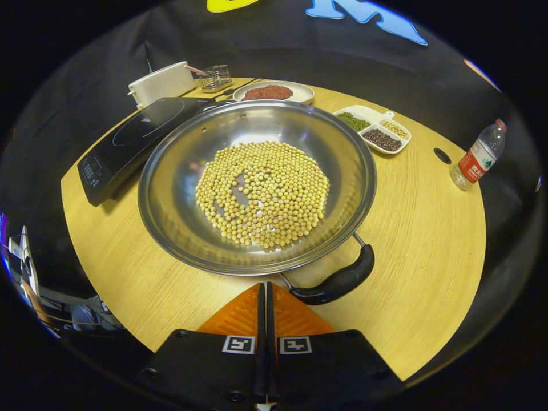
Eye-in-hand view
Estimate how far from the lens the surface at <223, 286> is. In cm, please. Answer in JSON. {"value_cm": 18}
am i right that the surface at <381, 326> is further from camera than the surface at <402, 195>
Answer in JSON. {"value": false}
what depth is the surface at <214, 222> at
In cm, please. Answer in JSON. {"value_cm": 21}
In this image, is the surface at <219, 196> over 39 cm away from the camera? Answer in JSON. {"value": false}
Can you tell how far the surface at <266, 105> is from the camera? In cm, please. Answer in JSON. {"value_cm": 24}
